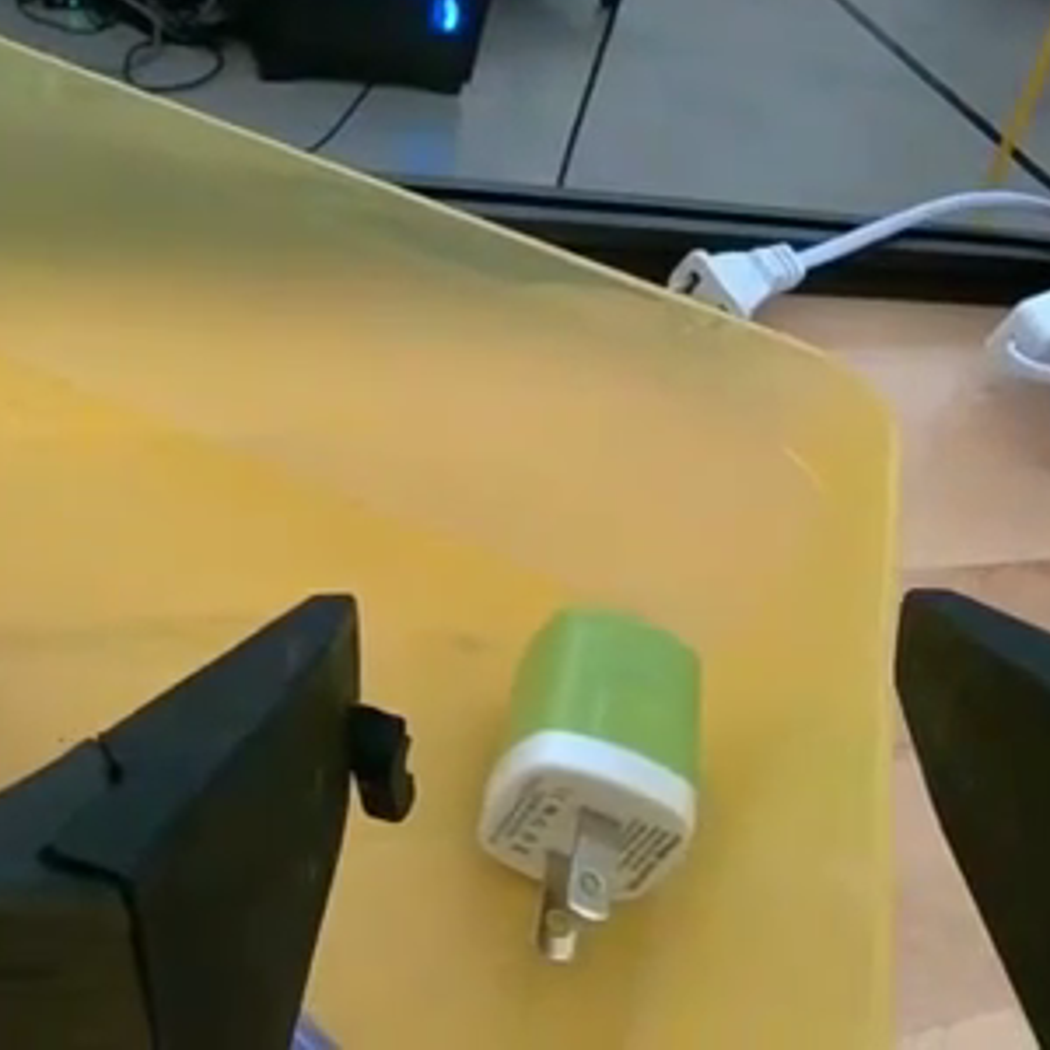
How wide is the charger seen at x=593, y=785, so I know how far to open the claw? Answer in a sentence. From the image, the width of the charger seen at x=593, y=785 is estimated at 3.0 cm.
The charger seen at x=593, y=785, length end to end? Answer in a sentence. In the real world, the longest dimension of the charger seen at x=593, y=785 is about 5.3 cm.
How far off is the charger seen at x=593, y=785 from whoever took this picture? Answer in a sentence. The camera's distance to the charger seen at x=593, y=785 comes out to 16.3 cm.
